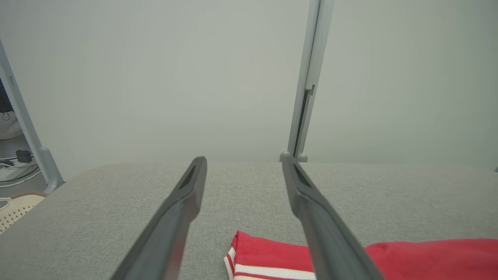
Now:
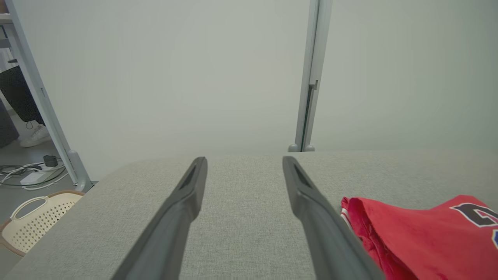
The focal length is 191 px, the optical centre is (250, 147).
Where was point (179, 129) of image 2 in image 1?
[162, 130]
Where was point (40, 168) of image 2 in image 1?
[12, 164]
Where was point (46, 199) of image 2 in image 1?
[9, 200]
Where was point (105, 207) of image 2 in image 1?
[53, 224]
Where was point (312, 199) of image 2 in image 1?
on the gripper
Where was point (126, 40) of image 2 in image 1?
[106, 28]
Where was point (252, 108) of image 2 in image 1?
[243, 111]
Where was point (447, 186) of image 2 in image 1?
[456, 212]
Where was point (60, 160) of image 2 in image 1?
[33, 156]
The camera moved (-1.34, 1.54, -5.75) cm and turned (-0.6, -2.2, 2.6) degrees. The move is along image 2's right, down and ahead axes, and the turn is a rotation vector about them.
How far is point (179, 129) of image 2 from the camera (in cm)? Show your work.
Same point in image 1: (162, 130)
Lens distortion: small
Corrected for the turn = (162, 130) rotated by (0.6, 2.2, -2.6) degrees = (170, 132)
Parallax in x = 170 - 179 = -9 px, too small to triangulate
Depth: about 79.2 cm
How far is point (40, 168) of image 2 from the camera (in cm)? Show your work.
Same point in image 1: (12, 164)
Lens distortion: too large to triangulate
Depth: about 108.3 cm
